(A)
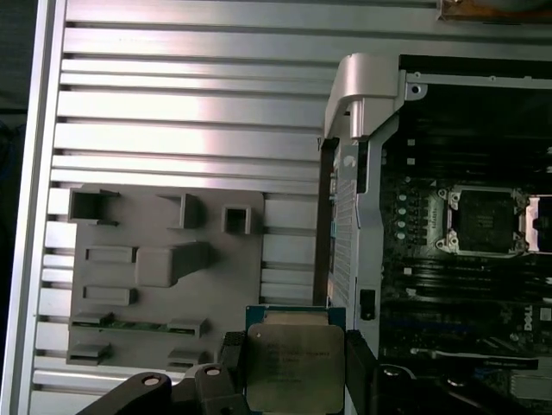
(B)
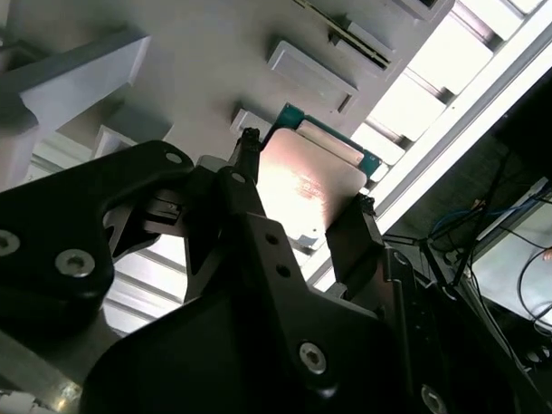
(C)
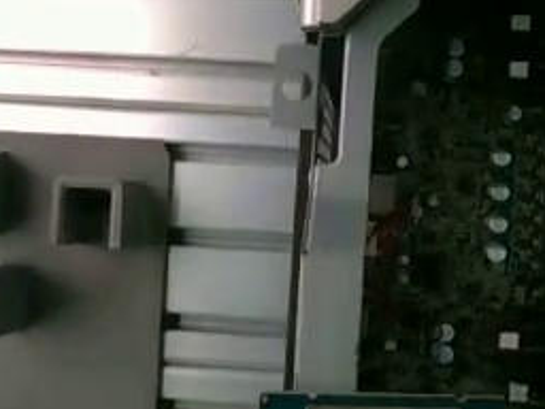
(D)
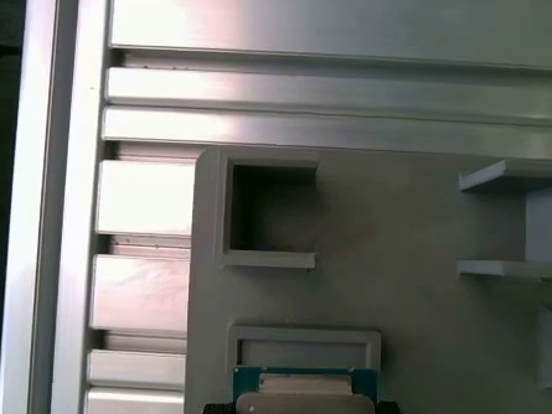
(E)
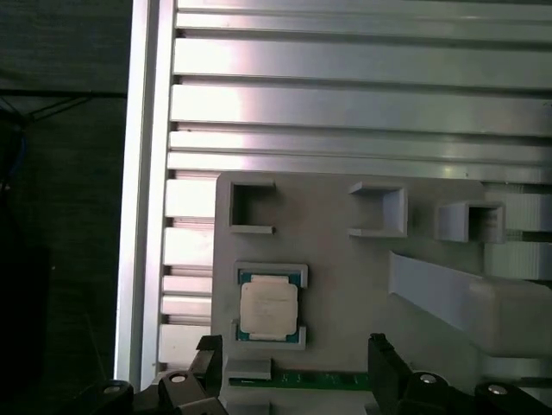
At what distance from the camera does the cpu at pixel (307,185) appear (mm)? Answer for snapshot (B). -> Around 142 mm.
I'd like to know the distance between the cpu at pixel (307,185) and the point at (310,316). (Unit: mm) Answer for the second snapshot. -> That's roughly 77 mm.
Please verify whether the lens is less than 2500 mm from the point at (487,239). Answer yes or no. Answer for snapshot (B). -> Yes.
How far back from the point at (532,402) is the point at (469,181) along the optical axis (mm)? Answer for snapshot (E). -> That's about 184 mm.
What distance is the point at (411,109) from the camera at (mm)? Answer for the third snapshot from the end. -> About 371 mm.
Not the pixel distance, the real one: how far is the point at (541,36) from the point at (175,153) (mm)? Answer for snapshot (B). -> approx 238 mm
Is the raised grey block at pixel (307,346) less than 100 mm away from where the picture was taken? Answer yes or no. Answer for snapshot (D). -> No.
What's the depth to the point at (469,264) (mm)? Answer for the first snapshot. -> Approximately 364 mm.
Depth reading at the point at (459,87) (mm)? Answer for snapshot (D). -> Somewhere near 212 mm.
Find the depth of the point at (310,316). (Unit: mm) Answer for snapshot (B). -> I'd estimate 71 mm.
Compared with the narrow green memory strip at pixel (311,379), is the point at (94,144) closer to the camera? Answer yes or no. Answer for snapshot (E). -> No.
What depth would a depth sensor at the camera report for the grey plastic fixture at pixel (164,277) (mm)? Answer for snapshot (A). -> About 252 mm.
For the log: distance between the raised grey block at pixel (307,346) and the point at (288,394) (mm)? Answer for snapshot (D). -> About 41 mm apart.
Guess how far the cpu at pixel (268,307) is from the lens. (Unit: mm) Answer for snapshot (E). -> It's about 259 mm away.
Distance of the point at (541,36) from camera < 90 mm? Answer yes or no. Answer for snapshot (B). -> No.
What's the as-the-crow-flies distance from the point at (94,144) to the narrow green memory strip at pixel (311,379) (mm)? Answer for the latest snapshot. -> Just about 1161 mm.
